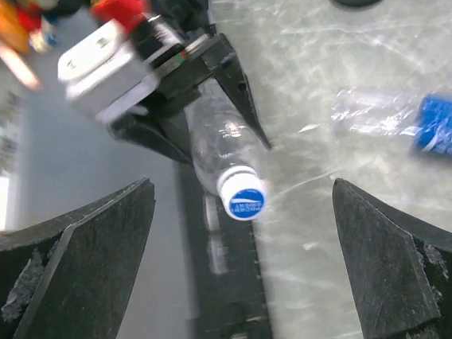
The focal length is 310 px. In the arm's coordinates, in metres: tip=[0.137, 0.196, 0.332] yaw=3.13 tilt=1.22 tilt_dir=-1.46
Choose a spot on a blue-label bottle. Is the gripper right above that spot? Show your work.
Blue-label bottle: pixel (423, 124)
Spot straight below the gripper: (328, 228)
Gap right in the image ≈ 0.134 m
Gap up in the image ≈ 0.123 m
Image right, in the arm's axes = (cos(yaw), sin(yaw)) = (cos(3.13), sin(3.13)) = (-1.000, 0.012)
Image up, in the arm's axes = (-sin(yaw), cos(yaw)) = (-0.012, -1.000)
Move = gap right × image right + gap up × image up = 0.134 × (-1.000, 0.012) + 0.123 × (-0.012, -1.000) = (-0.135, -0.121) m
Goal = tip + move = (0.137, 0.196) + (-0.135, -0.121) = (0.002, 0.075) m
Length of the move = √((-0.135)² + (-0.121)²) = 0.181 m
Lined up (within 0.02 m)? 0.181 ≥ 0.02, so no
